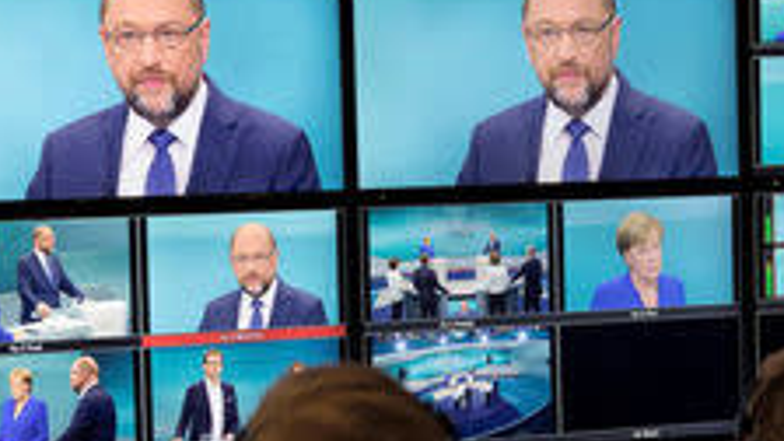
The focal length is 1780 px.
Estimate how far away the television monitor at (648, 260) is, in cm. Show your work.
Edge pixels: (563, 255), (733, 248)
True size ≈ 38.9 cm
Size in the image = √((733 - 563)² + (255 - 248)²) = 170 px
Depth = focal length · true size / size in the image = 1780 · 38.9 / 170 = 407.3 cm
